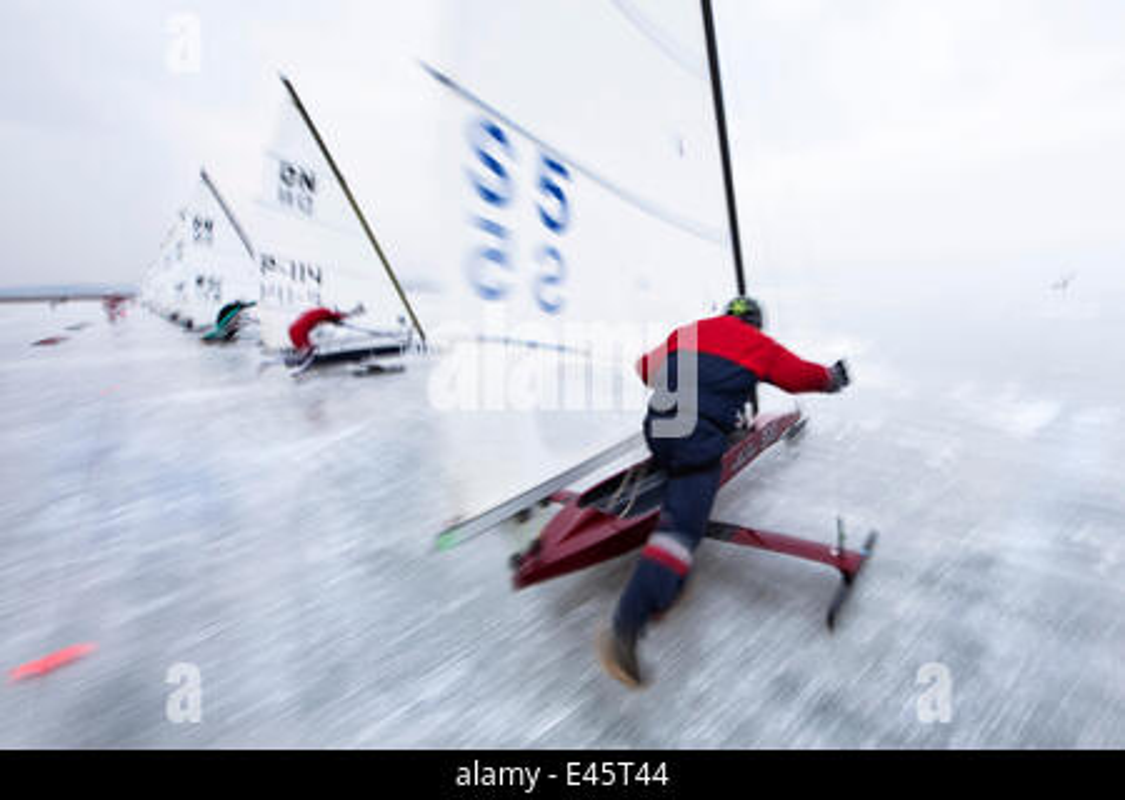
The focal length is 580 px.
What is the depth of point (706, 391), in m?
3.06
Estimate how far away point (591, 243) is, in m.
3.37
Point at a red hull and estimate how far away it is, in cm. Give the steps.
Position in the image: (631, 523)
Edges: (513, 576), (801, 416)
Size in pixels = sqrt((801 - 513)^2 + (576 - 416)^2) = 329 px
Physical size: about 172.2 cm
Distance from the camera = focal length * physical size / size in pixels = 580 * 172.2 / 329 = 303.6 cm
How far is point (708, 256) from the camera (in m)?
4.01
